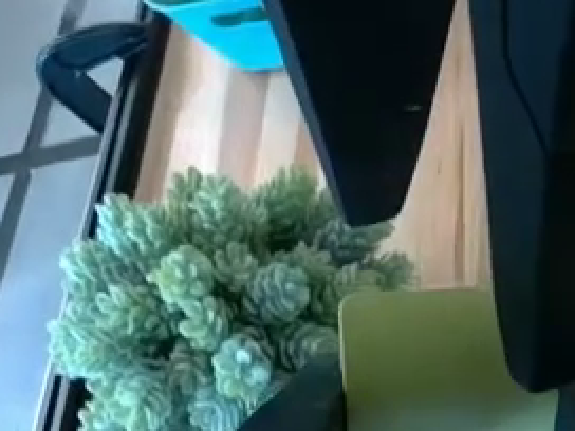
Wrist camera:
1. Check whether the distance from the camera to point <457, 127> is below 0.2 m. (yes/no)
No
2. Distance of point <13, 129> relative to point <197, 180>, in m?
2.23
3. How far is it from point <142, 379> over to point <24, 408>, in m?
1.64
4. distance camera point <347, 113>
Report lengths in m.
0.12
